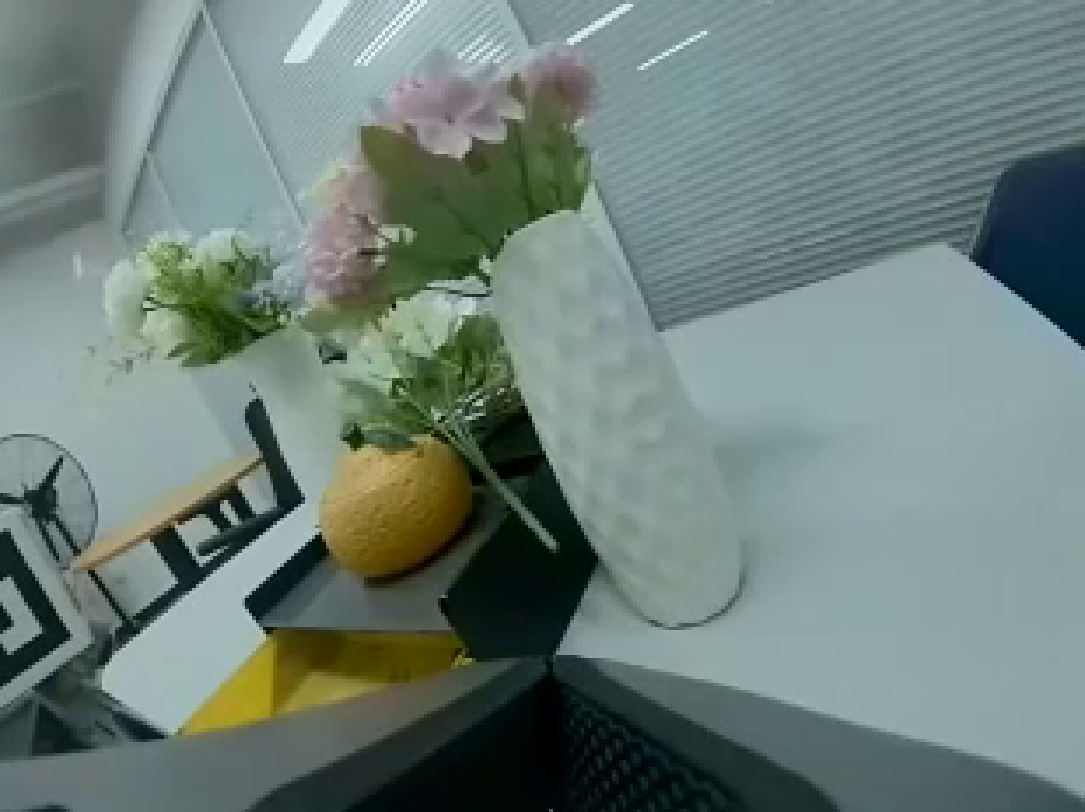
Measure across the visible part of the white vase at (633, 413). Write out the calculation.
True size ~ 6.6 cm
Edges: (546, 453), (683, 391)
Size in pixels = sqrt((683 - 546)**2 + (453 - 391)**2) = 150 px
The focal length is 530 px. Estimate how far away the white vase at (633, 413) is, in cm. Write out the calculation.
Distance = focal length * true size / size in pixels = 530 * 6.6 / 150 = 23.3 cm
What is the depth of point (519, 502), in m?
0.278
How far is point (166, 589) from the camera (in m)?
2.942
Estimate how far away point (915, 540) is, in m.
0.226
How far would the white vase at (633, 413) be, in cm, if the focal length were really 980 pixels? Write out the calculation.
Distance = focal length * true size / size in pixels = 980 * 6.6 / 150 = 43.1 cm
